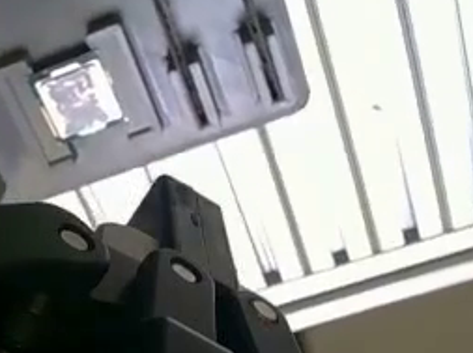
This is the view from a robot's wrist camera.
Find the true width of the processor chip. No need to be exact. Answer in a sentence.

The processor chip is roughly 4 cm across.

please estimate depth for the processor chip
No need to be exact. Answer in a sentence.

Measured from the camera, the processor chip is 35 cm away.

